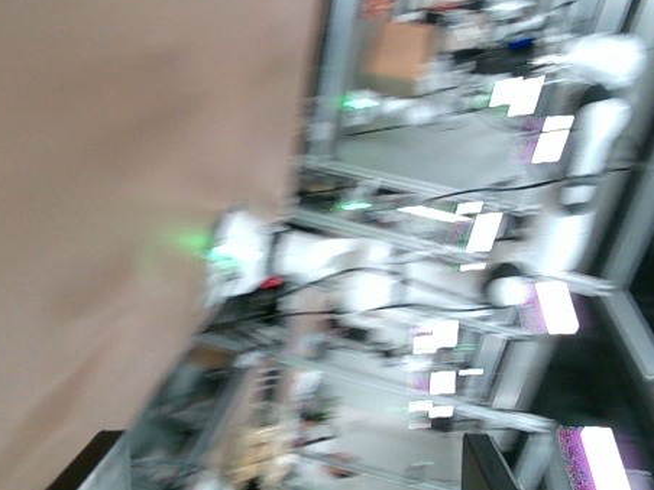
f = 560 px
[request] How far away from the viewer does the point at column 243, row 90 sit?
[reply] 118.9 cm
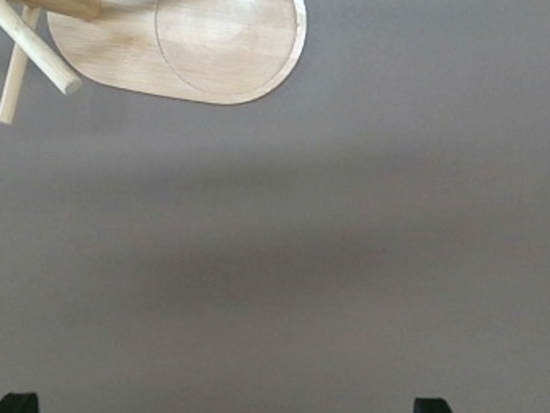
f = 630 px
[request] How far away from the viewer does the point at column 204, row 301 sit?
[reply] 59.0 cm
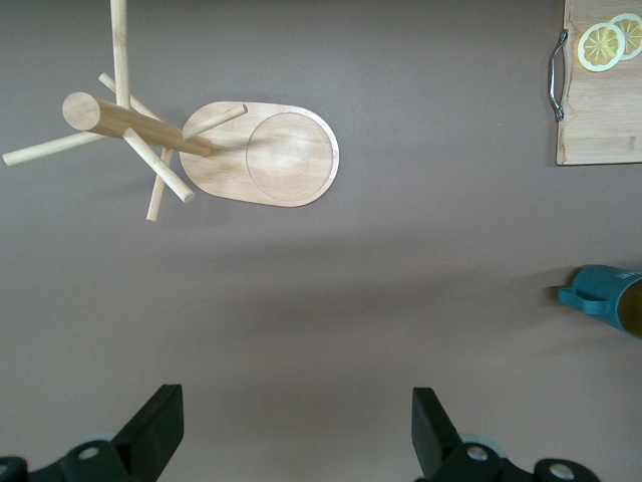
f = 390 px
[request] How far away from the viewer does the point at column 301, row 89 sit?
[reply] 52.7 cm
